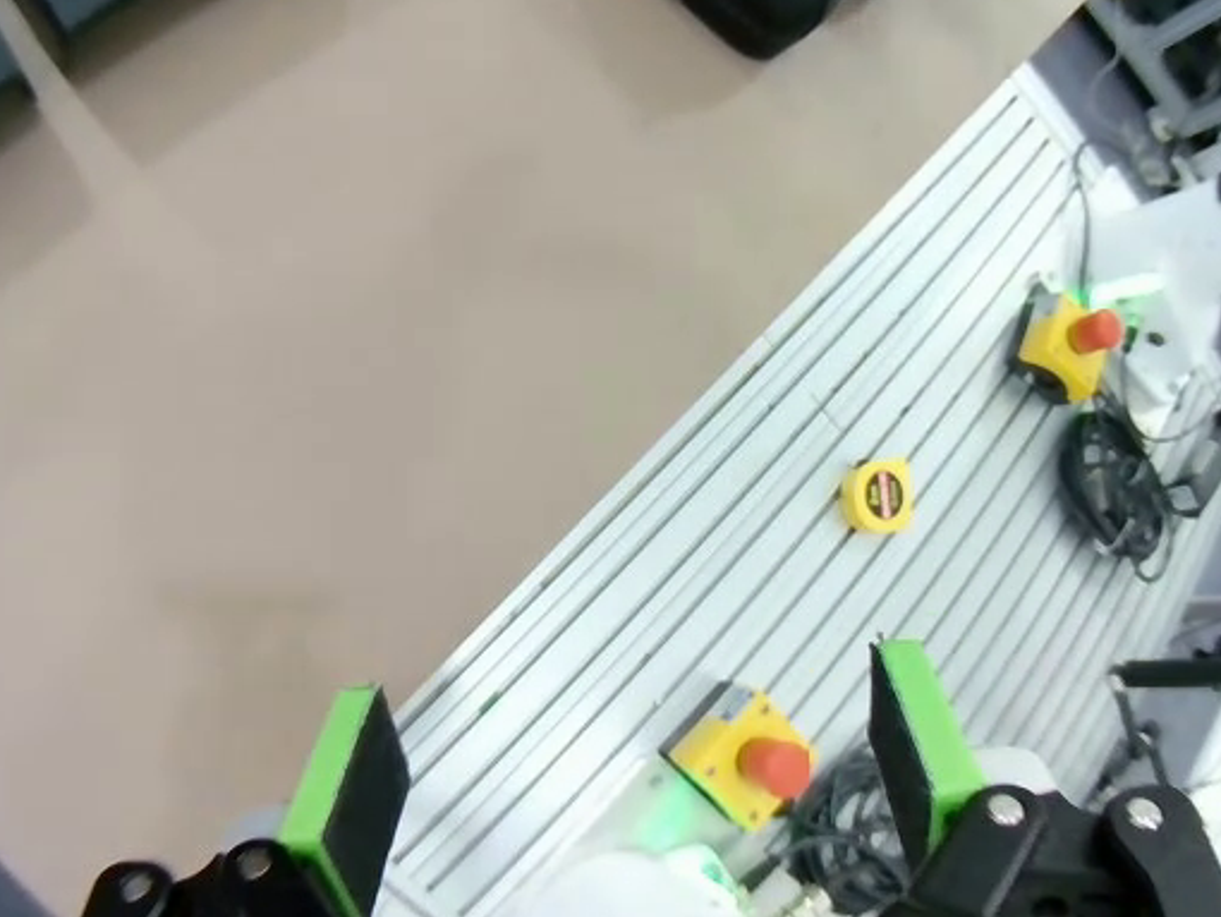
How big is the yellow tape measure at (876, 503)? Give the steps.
Physical size ≈ 5.9 cm
Endpoints: (876, 458), (876, 532)
Size in pixels = 532 - 458 = 74 px
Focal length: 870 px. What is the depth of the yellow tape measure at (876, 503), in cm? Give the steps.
Distance = focal length · physical size / size in pixels = 870 · 5.9 / 74 = 69.4 cm
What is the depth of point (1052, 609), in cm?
75.7
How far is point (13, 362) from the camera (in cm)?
35.5
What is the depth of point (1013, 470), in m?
0.761
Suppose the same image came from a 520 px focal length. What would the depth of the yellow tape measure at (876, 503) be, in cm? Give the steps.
Distance = focal length · physical size / size in pixels = 520 · 5.9 / 74 = 41.5 cm
